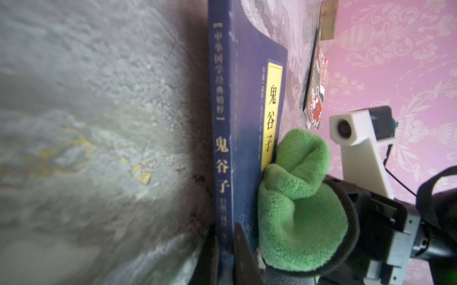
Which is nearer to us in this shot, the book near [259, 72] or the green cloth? the book
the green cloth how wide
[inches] roughly 2.5 inches
